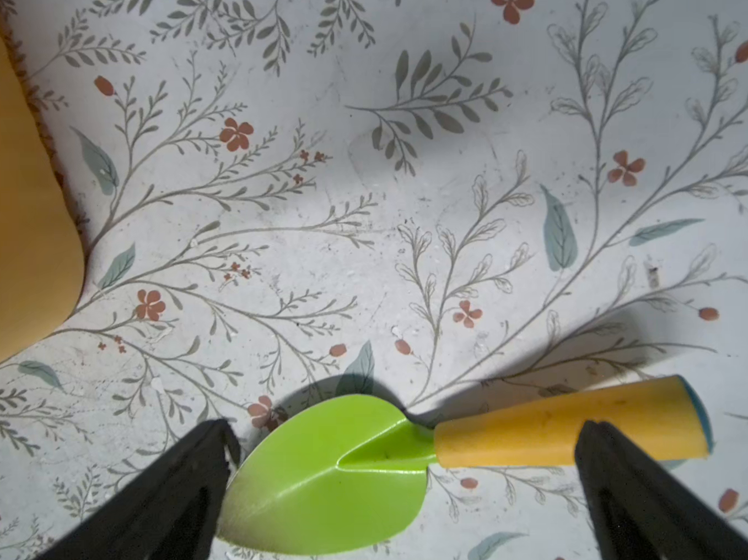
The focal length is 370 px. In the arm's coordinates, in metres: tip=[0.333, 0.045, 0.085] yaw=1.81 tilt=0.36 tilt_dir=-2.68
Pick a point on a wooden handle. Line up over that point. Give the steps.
Wooden handle: pixel (529, 434)
Where the gripper would land: (424, 323)
Gap right in the image ≈ 0.044 m
Gap up in the image ≈ -0.031 m
Image right, in the arm's axes = (cos(yaw), sin(yaw)) = (cos(1.81), sin(1.81)) = (-0.237, 0.972)
Image up, in the arm's axes = (-sin(yaw), cos(yaw)) = (-0.972, -0.237)
Move = gap right × image right + gap up × image up = 0.044 × (-0.237, 0.972) + (-0.031) × (-0.972, -0.237) = (0.020, 0.050) m
New position = tip + move = (0.333, 0.045) + (0.020, 0.050) = (0.353, 0.095) m
Length of the move = √(0.020² + 0.050²) = 0.054 m
Lined up to begin with (within 0.02 m)? 0.054 ≥ 0.02, so no
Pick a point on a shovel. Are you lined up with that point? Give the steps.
Shovel: pixel (327, 489)
Where the gripper would land: (424, 323)
Gap right in the image ≈ -0.046 m
Gap up in the image ≈ -0.080 m
Image right, in the arm's axes = (cos(yaw), sin(yaw)) = (cos(1.81), sin(1.81)) = (-0.237, 0.972)
Image up, in the arm's axes = (-sin(yaw), cos(yaw)) = (-0.972, -0.237)
Move = gap right × image right + gap up × image up = -0.046 × (-0.237, 0.972) + (-0.080) × (-0.972, -0.237) = (0.089, -0.026) m
New position = tip + move = (0.333, 0.045) + (0.089, -0.026) = (0.422, 0.019) m
Length of the move = √(0.089² + (-0.026)²) = 0.093 m
Lined up (within 0.02 m)? 0.093 ≥ 0.02, so no
